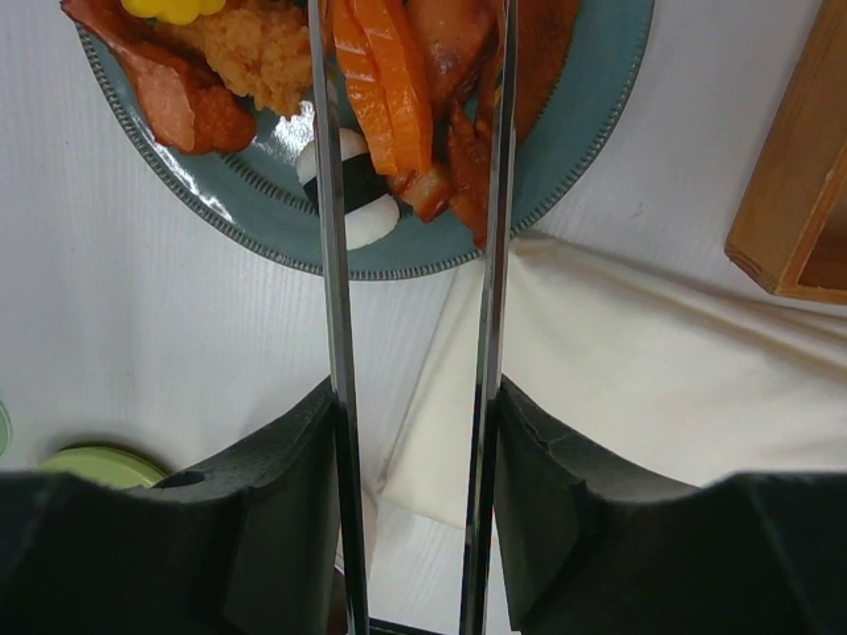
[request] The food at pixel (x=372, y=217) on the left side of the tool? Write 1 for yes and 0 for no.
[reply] 1
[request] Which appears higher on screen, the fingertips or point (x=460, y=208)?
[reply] Point (x=460, y=208) is higher in the frame.
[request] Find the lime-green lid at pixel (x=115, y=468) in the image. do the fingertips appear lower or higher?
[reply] The fingertips are higher in the image.
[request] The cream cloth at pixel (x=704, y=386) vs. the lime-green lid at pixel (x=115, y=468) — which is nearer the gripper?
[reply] For the cream cloth at pixel (x=704, y=386) versus the lime-green lid at pixel (x=115, y=468), the item nearer the tool tip is the cream cloth.
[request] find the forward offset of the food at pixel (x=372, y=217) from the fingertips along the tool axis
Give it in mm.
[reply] Moving straight along its axis, the tool tip reaches the level of the food at pixel (x=372, y=217) after 85 mm.
